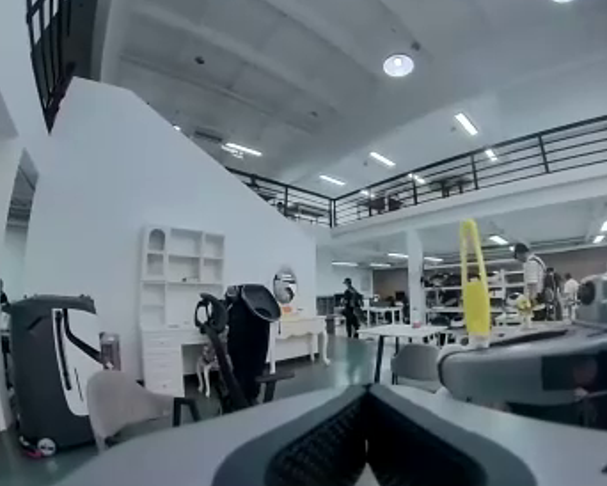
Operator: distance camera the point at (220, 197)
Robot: approx. 369.1 centimeters
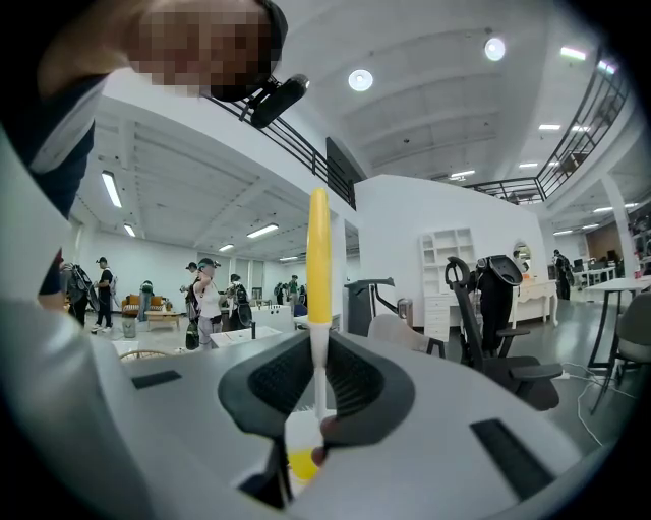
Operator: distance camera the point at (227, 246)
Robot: approx. 472.6 centimeters
